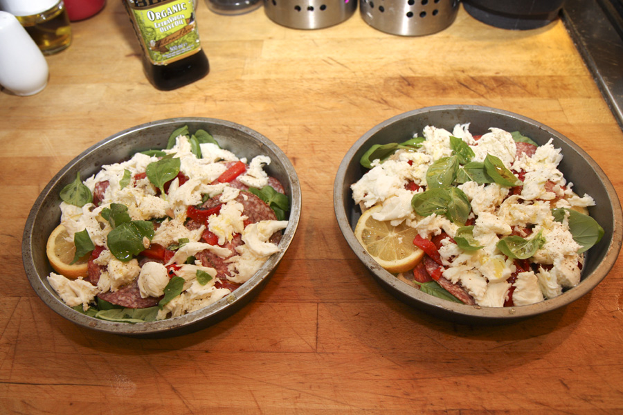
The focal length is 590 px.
camera depth of the lemon slice near (x=388, y=243) (inches) ... 17.7
less depth (the fresh basil leaf near (x=580, y=227) vs the spinach leaf near (x=387, y=151)) ... fresh basil leaf
the lemon slice near (x=388, y=243) long side (inches) ... 2.2
